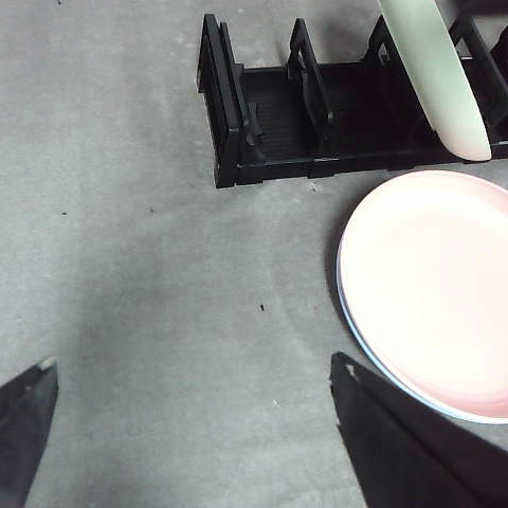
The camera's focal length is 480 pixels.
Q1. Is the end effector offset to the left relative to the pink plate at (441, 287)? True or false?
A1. true

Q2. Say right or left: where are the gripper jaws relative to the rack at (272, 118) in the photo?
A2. left

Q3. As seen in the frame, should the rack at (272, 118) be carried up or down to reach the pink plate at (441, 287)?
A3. down

